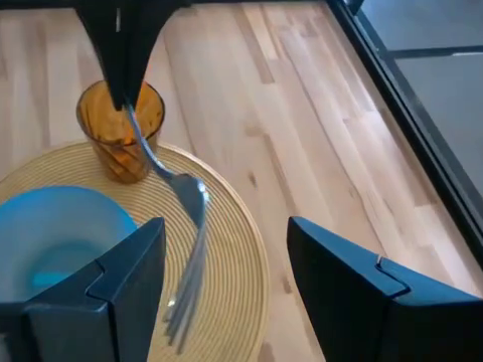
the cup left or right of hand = Left
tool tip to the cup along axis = 28 centimeters
